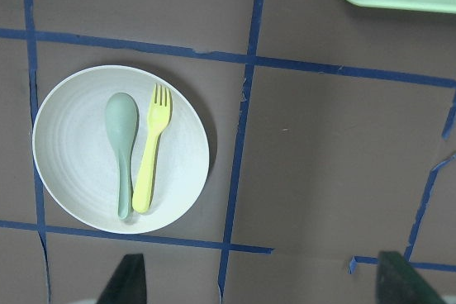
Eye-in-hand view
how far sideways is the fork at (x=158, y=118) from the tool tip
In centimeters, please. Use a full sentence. The side offset from the fingertips to the fork at (x=158, y=118) works out to 10.2 cm left.
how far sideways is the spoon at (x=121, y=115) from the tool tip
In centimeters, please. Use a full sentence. The side offset from the fingertips to the spoon at (x=121, y=115) works out to 14.2 cm left.
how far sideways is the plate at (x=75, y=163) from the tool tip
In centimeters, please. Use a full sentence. The side offset from the fingertips to the plate at (x=75, y=163) works out to 20.6 cm left.
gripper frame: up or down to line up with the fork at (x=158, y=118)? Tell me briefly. The gripper should go up.
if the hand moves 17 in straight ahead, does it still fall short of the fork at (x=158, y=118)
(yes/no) no
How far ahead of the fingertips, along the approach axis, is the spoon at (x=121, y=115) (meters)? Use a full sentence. The axial distance from the jaws to the spoon at (x=121, y=115) is 0.286 m.
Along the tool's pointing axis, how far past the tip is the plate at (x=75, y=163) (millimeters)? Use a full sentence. Counting only the direction the gripper points, the plate at (x=75, y=163) is ahead of the jaw tips by 301 mm.
